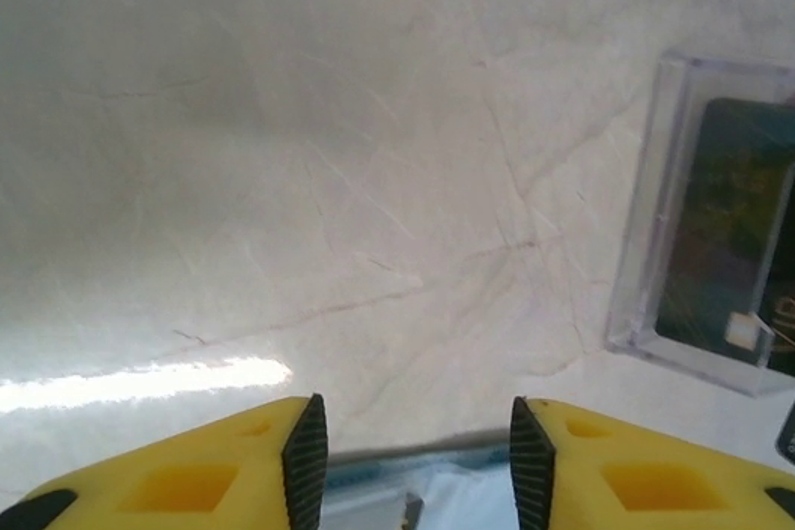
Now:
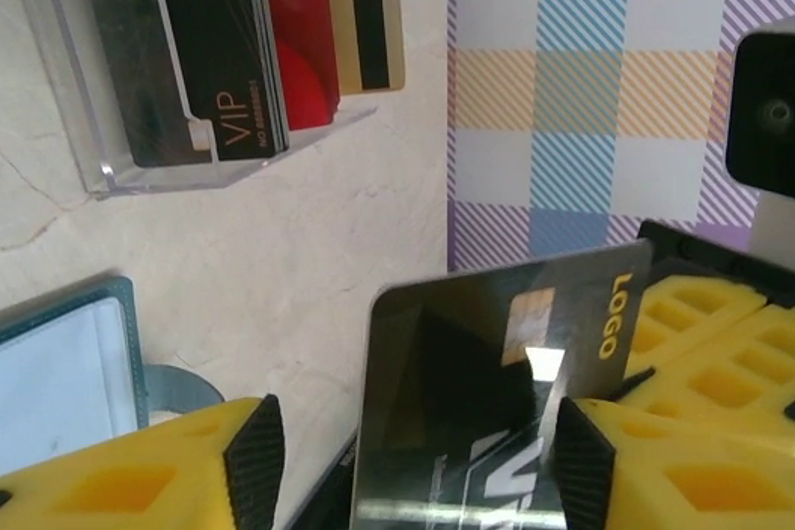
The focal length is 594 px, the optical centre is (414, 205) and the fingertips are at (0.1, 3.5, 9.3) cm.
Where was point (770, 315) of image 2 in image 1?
out of view
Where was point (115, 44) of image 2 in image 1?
[697, 219]
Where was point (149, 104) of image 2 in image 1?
[701, 283]
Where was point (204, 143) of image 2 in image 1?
[741, 340]
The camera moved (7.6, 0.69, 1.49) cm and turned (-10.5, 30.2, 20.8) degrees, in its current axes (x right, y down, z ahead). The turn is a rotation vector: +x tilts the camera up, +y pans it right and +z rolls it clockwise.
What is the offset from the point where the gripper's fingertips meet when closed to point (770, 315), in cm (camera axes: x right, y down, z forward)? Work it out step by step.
In image 1: out of view, so can't triangulate
Depth ≈ 12.8 cm
Right of the camera = (x - centre x) · depth / focal length = (770 - 414) · 12.8 / 594 = 7.7 cm
Down from the camera = (y - centre y) · depth / focal length = (315 - 205) · 12.8 / 594 = 2.4 cm
From the fingertips = (right, down, depth) - fingertips = (7.7, 2.4, 12.8) - (0.1, 3.5, 9.3) = (7.6, -1.1, 3.5) cm
Would the fingertips close on that exact spot? no
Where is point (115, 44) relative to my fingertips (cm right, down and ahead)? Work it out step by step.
In image 1: (697, 219)
Lens distortion: small
Corrected for the turn = (697, 219) rotated by (10.5, -30.2, -20.8) degrees = (341, 73)
Disparity in x = 341 - 115 = 226 px
Pixels from centre = 341 - 414 = -73 px
Depth = (focal length · move right - pixels from centre · move ahead) / disparity = (594 · 7.6 - (-73) · 1.49) / 226 = (4514.4 - (-108.77)) / 226 = 4623.17 / 226 = 20.5 cm
Right of the camera = (x - centre x) · depth / focal length = (115 - 414) · 20.5 / 594 = -10.3 cm
Down from the camera = (y - centre y) · depth / focal length = (44 - 205) · 20.5 / 594 = -5.6 cm
From the fingertips = (right, down, depth) - fingertips = (-10.3, -5.6, 20.5) - (0.1, 3.5, 9.3) = (-10.4, -9.1, 11.2) cm
Would the fingertips close on that exact spot? no
